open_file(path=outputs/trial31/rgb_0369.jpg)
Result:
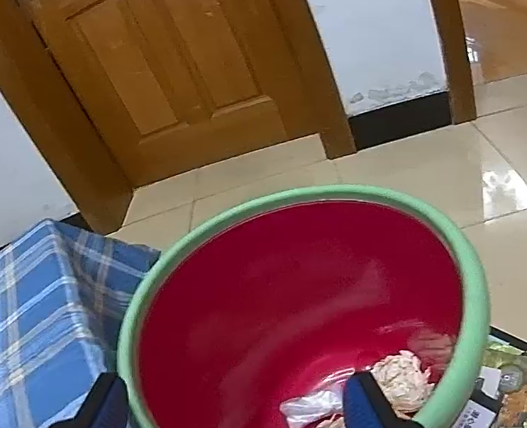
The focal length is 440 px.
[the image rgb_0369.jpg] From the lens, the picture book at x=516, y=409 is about 1.2 feet away.
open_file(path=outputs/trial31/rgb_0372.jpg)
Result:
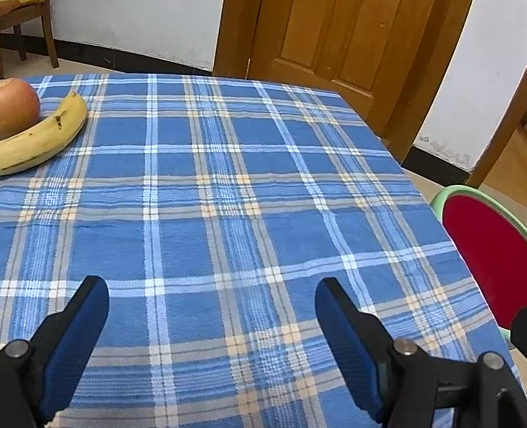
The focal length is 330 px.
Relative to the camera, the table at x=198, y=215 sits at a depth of 0.8 feet.
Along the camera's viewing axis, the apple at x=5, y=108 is 0.7 feet out.
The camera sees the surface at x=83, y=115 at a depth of 0.9 feet.
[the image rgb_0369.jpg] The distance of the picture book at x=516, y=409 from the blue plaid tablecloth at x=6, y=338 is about 1.7 feet.
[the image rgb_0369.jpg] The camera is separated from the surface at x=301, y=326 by 1.4 feet.
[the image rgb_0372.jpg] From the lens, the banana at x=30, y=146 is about 0.7 feet away.
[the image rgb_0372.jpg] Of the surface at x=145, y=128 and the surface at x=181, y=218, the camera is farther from the surface at x=145, y=128.
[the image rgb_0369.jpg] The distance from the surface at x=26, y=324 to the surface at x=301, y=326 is 0.9 feet.
